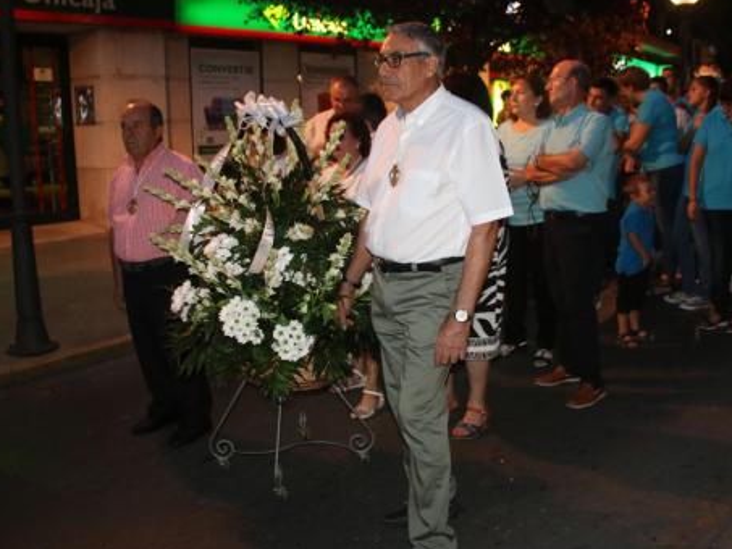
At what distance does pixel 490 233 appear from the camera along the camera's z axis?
3.51 meters

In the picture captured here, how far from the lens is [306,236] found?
4396mm

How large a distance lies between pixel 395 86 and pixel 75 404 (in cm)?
379

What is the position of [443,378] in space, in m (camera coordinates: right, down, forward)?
(0.32, 0.42, 3.65)

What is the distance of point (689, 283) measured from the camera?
28.4ft

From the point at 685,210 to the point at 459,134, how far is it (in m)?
5.89

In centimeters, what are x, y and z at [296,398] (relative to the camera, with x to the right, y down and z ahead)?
(-47, 84, 612)

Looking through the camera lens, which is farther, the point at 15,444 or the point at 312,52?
the point at 312,52

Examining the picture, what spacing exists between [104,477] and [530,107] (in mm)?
3622

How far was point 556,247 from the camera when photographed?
5.69 metres

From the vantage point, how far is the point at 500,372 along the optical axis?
665cm

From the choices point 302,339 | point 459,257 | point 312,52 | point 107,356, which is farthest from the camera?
point 312,52

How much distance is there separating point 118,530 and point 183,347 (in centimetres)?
93

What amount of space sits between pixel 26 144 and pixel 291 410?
8.91m

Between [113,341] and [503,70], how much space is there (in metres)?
10.4

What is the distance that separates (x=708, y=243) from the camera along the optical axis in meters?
7.80

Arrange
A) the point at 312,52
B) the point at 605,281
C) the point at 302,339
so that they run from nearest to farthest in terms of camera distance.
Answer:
1. the point at 302,339
2. the point at 605,281
3. the point at 312,52

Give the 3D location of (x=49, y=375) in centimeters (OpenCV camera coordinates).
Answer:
(-243, 78, 698)

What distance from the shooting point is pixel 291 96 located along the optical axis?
16.1 meters

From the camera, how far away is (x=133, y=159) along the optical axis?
531cm

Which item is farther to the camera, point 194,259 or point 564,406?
point 564,406

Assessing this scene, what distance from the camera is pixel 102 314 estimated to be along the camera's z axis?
846cm

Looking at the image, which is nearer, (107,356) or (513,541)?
(513,541)
